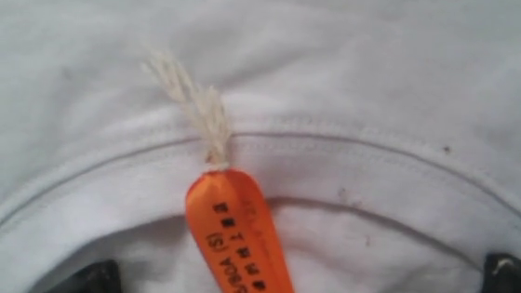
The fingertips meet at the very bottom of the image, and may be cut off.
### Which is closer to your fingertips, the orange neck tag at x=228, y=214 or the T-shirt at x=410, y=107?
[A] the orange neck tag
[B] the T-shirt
A

